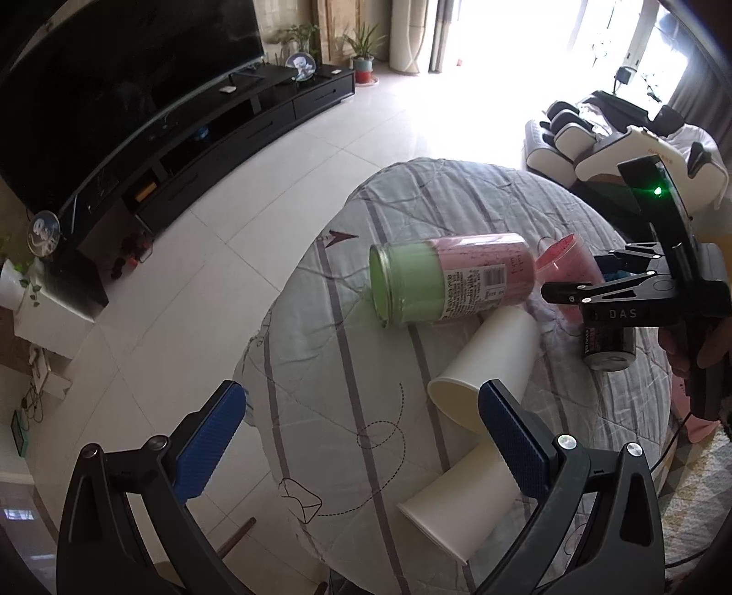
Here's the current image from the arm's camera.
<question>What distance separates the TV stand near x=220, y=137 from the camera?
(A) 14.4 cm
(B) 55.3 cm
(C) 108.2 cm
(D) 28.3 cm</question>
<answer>(C) 108.2 cm</answer>
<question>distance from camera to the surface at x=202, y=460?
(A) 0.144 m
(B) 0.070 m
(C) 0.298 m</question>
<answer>(B) 0.070 m</answer>
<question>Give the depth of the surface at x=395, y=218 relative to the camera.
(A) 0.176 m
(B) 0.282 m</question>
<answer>(B) 0.282 m</answer>
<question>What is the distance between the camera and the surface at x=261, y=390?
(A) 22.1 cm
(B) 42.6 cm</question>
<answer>(A) 22.1 cm</answer>
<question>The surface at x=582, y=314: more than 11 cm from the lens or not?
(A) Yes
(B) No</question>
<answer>(A) Yes</answer>
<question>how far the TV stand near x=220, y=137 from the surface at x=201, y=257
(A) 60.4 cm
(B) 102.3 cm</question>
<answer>(A) 60.4 cm</answer>
